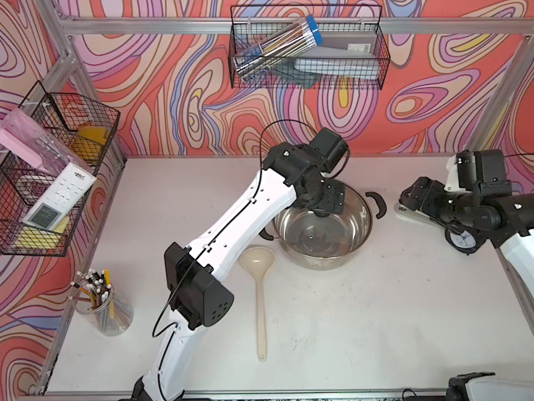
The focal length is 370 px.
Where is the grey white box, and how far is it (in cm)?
(341, 55), 89.6 cm
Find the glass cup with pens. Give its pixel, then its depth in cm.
(95, 287), 75.0 cm
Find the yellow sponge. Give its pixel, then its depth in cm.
(36, 236), 65.2 cm
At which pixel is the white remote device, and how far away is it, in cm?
(71, 185), 69.5 cm
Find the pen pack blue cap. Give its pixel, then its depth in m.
(304, 34), 0.790 m
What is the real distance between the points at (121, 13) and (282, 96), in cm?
47.0
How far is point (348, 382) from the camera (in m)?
0.81
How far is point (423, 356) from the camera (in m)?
0.84
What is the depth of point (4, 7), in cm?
74.9
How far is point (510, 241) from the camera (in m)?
0.50
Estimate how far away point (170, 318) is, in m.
0.59
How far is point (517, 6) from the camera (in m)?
0.90
